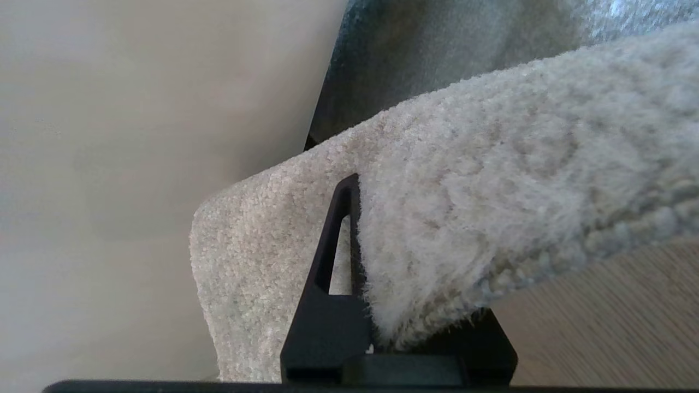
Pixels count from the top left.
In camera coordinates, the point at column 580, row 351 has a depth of two hundred fifty millimetres.
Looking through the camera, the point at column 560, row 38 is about three hundred sixty-three millimetres away.
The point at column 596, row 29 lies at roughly three hundred thirty-four millimetres from the camera.
